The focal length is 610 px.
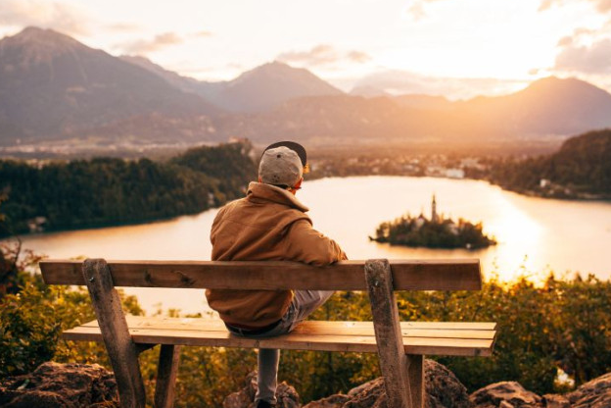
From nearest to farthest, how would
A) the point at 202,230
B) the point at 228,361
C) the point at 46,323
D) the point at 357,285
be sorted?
the point at 357,285
the point at 46,323
the point at 228,361
the point at 202,230

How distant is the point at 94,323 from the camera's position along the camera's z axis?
473 cm

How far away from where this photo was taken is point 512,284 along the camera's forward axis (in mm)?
11355

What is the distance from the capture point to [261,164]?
3.97m

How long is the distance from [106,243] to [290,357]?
71.4 meters

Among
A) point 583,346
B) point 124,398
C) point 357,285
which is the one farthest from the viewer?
point 583,346

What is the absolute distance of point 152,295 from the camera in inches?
1830

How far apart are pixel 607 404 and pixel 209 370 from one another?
8.38 metres

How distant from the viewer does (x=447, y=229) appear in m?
71.2

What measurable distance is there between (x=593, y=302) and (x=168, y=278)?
7.30 metres

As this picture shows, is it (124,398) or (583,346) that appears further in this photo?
(583,346)

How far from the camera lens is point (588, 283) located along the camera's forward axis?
10.3m

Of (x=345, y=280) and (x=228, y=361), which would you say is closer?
(x=345, y=280)

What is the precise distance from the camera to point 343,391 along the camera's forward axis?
7.78 meters

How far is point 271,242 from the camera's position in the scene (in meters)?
3.76

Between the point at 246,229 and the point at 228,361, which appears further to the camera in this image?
the point at 228,361

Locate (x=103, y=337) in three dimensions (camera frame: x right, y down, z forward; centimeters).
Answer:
(-139, 92, 422)

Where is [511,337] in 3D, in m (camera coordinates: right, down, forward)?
(3.13, 2.03, 9.17)

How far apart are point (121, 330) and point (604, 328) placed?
7.41 m

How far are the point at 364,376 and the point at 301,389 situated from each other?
4.44ft

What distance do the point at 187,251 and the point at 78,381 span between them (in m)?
61.8

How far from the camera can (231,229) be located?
3.92 m

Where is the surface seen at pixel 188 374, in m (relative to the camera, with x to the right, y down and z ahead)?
(-2.41, 3.51, 12.64)
